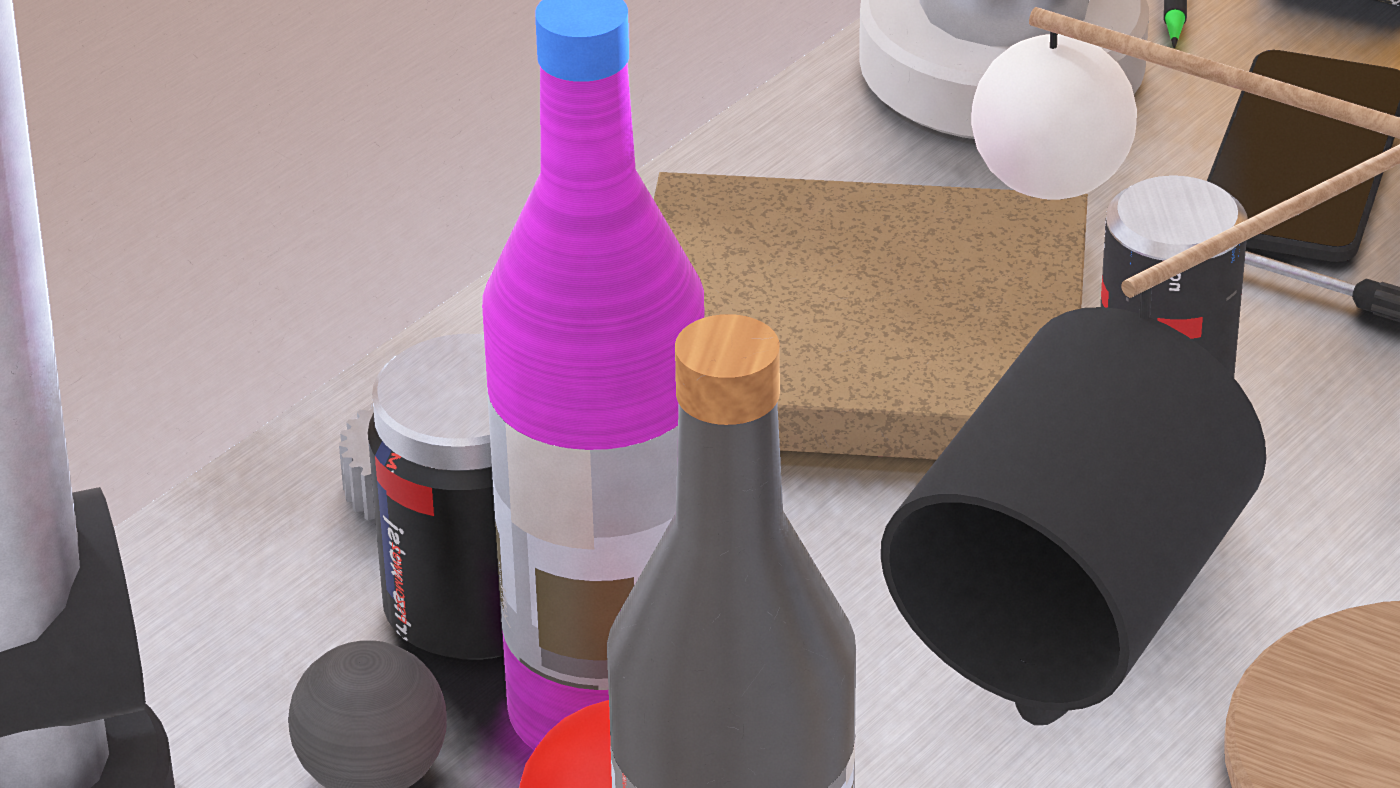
### depth check: the mug near (1094, 479) vs the ball near (367, 717), which is farther
the ball

### How long would a straight line from the surface at (451, 558) to the mug near (1094, 479) be?
0.39 meters

### From where this photo was taken, how far away is the bottle near (731, 601)?
1.12 meters

### quick check: the surface at (1044, 137) or the surface at (1101, 190) closer to cam?
the surface at (1044, 137)

### Can you tell how far the surface at (831, 227) is from the camera?
1.61 meters

### Where along the depth axis is the surface at (1054, 3), counting from the camera?
1.69 meters

### Camera distance of the surface at (743, 201)?
1.63 meters

